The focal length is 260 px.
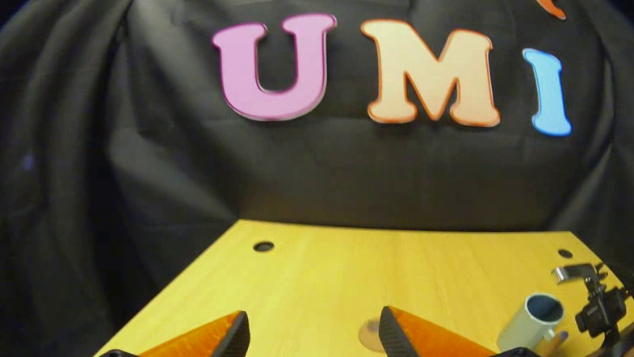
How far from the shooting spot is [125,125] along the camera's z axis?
62.2 cm

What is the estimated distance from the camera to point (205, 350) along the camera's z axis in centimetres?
8.3

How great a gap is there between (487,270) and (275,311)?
0.470 m

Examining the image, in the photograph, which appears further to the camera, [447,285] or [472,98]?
[472,98]

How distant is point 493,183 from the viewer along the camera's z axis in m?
0.612

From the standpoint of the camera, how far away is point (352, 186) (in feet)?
2.206

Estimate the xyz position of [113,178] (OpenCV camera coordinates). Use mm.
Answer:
(-644, -18, 634)

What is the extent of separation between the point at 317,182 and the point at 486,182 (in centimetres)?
47.7

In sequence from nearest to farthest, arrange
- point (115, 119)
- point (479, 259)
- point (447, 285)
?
point (447, 285)
point (479, 259)
point (115, 119)

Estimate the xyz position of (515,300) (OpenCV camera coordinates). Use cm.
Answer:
(40.1, 26.2, 34.5)

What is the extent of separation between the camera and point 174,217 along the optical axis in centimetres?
71.4

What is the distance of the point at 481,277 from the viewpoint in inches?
17.11

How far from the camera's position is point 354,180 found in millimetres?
666

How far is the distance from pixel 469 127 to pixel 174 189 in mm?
850

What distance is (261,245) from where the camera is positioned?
614 mm

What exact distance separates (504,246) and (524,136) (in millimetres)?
364

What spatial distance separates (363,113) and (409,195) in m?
0.277

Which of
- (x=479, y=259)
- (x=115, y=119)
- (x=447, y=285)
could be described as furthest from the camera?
(x=115, y=119)

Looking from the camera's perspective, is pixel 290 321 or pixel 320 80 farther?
pixel 320 80

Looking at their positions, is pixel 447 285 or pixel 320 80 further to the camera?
pixel 320 80

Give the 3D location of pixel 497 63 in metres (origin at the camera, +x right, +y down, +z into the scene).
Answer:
(0.489, -0.376, 0.512)

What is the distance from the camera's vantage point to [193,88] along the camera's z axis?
59.9 centimetres

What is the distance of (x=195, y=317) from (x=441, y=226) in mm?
679
